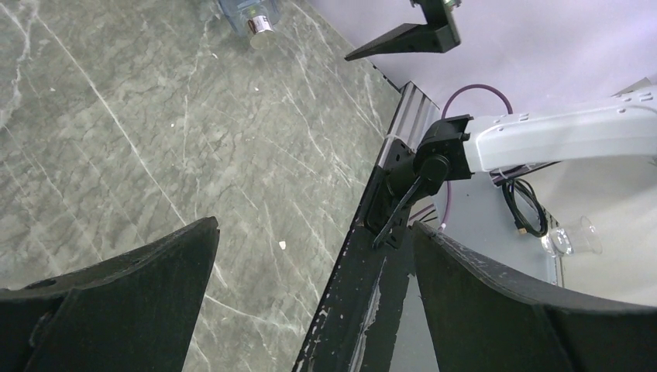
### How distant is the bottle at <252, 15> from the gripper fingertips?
approx. 34.2 centimeters

